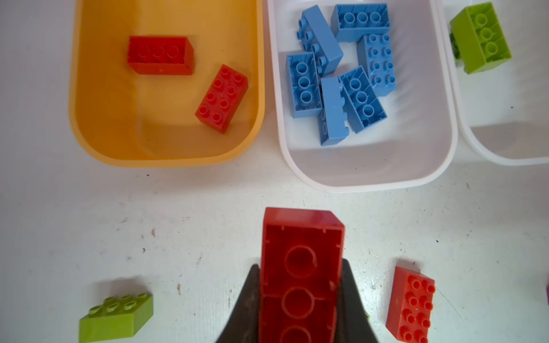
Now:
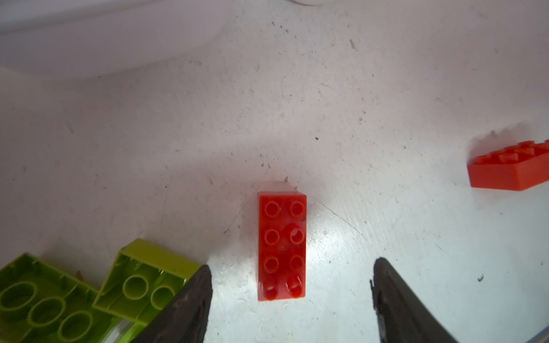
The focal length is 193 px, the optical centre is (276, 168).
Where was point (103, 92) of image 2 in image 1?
hidden
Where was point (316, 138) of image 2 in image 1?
[437, 241]
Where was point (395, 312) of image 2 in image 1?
on the gripper
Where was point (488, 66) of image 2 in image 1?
out of view
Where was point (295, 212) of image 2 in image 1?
[428, 289]
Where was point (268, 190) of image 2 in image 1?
[402, 267]
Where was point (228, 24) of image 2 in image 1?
[394, 162]
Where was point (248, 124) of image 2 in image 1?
[396, 222]
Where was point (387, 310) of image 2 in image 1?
on the gripper
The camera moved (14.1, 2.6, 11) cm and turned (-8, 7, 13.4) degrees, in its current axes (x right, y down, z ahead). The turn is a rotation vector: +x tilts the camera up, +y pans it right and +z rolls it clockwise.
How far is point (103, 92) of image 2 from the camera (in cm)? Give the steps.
Same point in image 1: hidden, so can't triangulate
Estimated depth ≈ 12.5 cm
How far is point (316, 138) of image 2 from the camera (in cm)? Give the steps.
Same point in image 1: (437, 241)
Lens distortion: small
Without the rotation = (437, 241) rotated by (8, -7, -13.4) degrees = (405, 175)
Shift in x = 405 − 316 = 89 px
Pixels from centre = 405 − 276 = 129 px
Depth = (focal length × move right − pixels from centre × move ahead) / shift = (193 × 14.1 − 129 × 11) / 89 = (2721.3 − 1419) / 89 = 1302.3 / 89 = 14.6 cm
